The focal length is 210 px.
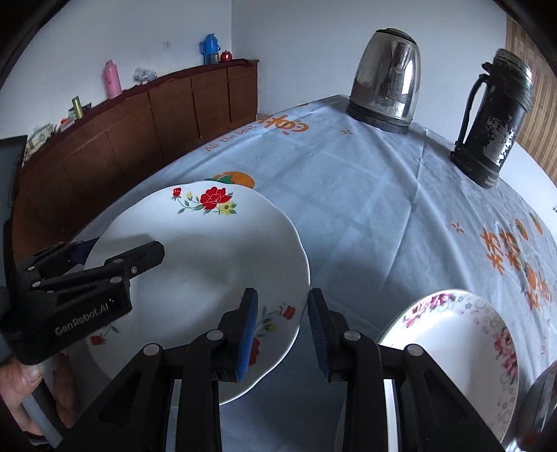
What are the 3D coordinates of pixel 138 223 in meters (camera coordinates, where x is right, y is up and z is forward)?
(-0.125, 0.014, 0.158)

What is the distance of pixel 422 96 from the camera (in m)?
1.024

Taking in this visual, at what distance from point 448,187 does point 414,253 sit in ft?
0.632

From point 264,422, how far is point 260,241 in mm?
131

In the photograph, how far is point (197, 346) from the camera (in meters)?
0.067

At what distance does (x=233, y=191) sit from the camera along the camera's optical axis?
174 millimetres

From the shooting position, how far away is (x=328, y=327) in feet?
0.273

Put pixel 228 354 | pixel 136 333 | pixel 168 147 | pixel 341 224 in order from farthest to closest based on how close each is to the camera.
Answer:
pixel 168 147, pixel 341 224, pixel 136 333, pixel 228 354

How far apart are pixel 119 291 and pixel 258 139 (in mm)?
281

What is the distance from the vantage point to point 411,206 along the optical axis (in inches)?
8.77

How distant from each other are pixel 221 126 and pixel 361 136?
6.421ft

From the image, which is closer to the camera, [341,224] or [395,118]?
[341,224]

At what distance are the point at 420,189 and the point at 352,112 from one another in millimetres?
268

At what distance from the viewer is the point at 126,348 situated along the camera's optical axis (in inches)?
4.13

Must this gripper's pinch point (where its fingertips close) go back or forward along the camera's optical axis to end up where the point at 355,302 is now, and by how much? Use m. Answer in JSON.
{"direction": "forward", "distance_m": 0.021}

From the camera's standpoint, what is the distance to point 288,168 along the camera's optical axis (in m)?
0.250

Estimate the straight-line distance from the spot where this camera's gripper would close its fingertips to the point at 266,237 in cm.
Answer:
5.2

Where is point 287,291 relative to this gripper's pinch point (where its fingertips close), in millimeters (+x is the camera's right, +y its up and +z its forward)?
(3, 3, 4)

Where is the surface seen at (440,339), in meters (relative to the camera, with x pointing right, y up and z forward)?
(0.123, -0.078, 0.117)

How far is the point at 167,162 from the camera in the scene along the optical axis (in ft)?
5.310

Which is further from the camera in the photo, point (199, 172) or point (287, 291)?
point (199, 172)

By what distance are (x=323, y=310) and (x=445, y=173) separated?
378mm

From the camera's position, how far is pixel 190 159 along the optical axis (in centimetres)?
25.7

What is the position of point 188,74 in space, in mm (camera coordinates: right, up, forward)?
(-767, 1373, 1255)

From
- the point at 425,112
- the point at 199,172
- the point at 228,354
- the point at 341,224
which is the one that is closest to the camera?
the point at 228,354

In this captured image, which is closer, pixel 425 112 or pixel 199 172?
pixel 199 172

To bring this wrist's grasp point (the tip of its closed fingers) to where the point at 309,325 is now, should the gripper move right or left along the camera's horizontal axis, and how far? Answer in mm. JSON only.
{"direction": "right", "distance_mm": 19}
